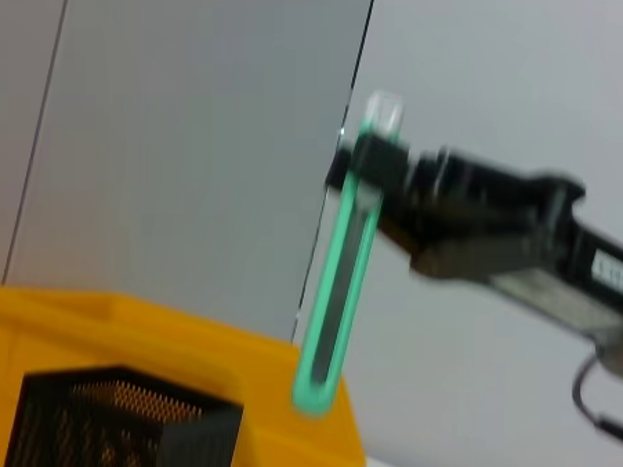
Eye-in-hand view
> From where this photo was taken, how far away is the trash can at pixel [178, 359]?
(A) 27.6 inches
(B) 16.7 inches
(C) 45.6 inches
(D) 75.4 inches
B
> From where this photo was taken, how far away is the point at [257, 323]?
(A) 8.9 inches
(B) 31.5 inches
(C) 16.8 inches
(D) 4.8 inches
B
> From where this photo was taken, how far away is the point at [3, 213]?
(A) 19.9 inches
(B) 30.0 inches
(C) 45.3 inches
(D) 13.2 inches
A
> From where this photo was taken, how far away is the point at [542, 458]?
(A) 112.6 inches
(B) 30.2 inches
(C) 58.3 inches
B
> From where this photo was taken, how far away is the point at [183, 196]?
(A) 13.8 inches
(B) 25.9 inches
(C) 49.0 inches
B
